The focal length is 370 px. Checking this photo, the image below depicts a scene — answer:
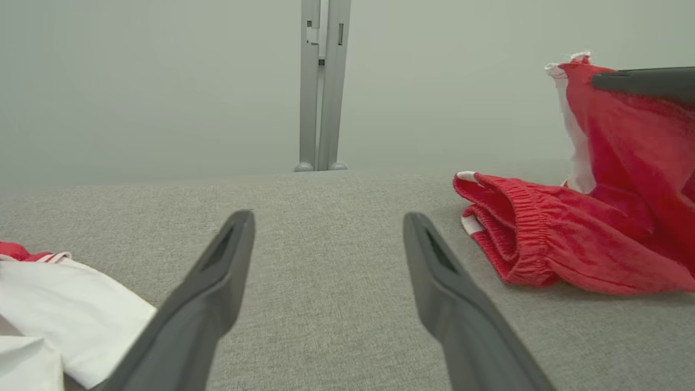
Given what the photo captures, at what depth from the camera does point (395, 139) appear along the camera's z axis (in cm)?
77.4

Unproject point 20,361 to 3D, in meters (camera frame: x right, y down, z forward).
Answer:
(-0.159, 0.081, 0.162)

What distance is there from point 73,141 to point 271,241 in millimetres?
531

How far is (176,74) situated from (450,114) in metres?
0.528

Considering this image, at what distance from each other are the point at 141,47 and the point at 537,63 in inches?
29.20

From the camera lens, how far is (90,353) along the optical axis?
0.579 ft

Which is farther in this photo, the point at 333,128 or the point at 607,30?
the point at 607,30

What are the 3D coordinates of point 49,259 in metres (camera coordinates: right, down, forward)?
(-0.210, 0.045, 0.241)

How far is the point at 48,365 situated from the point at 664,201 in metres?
0.395

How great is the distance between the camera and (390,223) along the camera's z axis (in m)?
0.338

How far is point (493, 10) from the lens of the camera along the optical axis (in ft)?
2.294

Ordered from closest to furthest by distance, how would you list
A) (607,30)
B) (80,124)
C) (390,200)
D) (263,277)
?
(263,277)
(390,200)
(80,124)
(607,30)

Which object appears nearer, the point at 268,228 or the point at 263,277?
the point at 263,277

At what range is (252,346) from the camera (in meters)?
0.213

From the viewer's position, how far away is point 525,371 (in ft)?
0.206

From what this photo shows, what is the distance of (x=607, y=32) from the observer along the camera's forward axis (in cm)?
78.8

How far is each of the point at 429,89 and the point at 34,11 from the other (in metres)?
0.666

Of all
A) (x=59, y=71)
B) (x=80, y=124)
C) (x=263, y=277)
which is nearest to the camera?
(x=263, y=277)

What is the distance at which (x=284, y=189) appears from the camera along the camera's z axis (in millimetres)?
386

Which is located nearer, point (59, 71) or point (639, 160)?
point (639, 160)

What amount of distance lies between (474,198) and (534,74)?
60.4 centimetres

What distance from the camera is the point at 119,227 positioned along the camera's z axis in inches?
11.89

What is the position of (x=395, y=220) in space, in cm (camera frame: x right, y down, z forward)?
(4.4, 2.2, 34.3)
